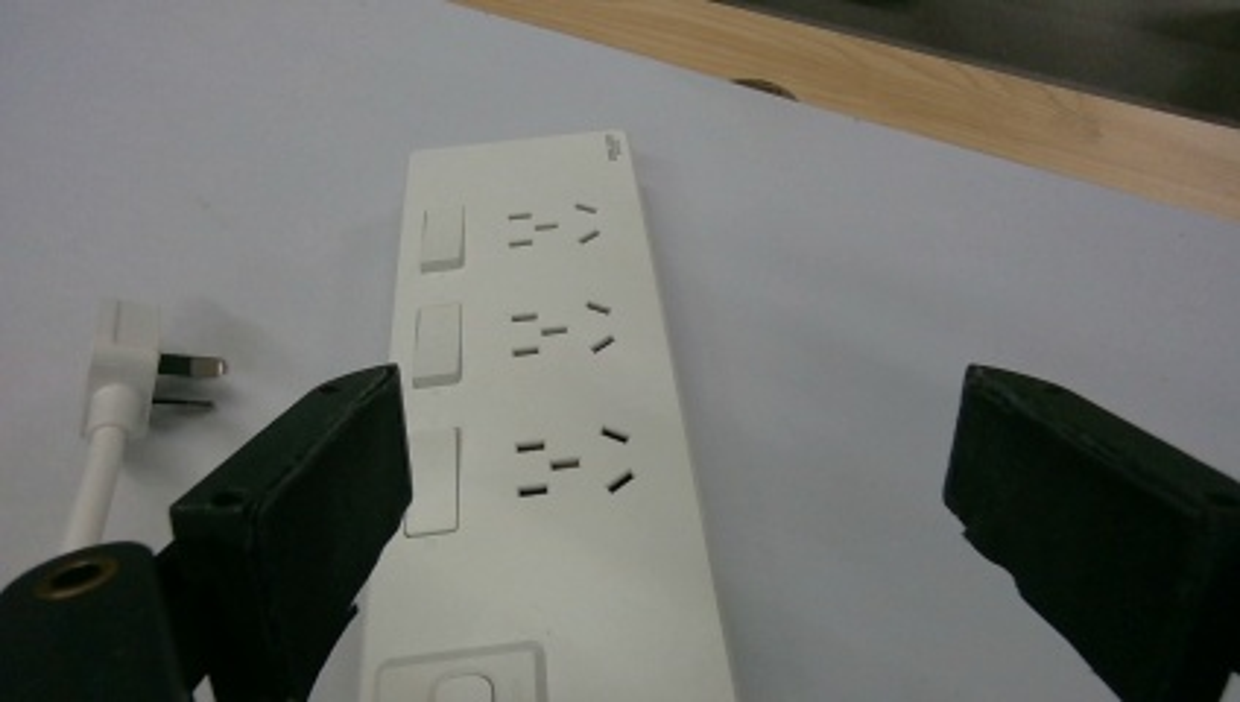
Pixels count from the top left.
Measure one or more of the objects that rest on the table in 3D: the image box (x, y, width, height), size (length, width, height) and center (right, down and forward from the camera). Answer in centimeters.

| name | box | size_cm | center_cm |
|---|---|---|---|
| white power plug | [61, 301, 164, 252] | [8.2, 3.4, 4.2] | [-12.9, 2.1, 18.5] |

